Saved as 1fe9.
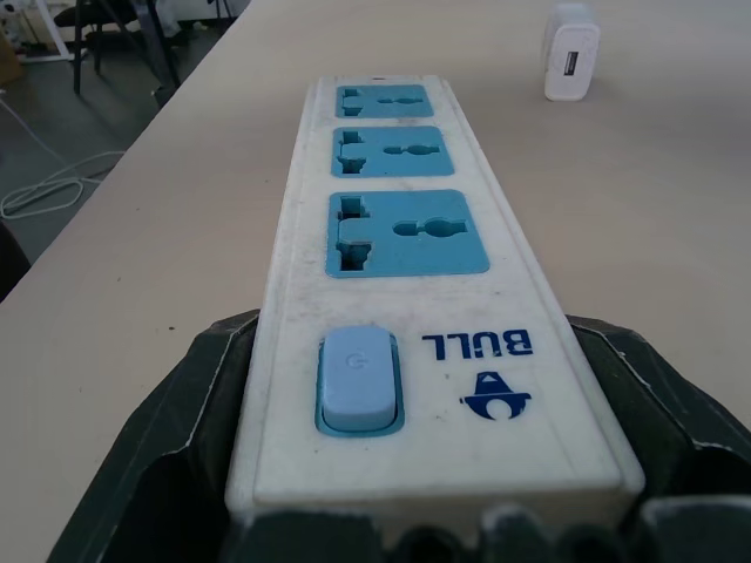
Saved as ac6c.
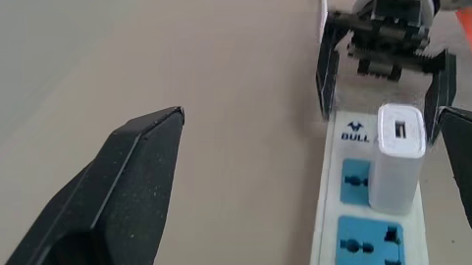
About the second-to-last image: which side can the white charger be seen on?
right
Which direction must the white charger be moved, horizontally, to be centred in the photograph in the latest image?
left
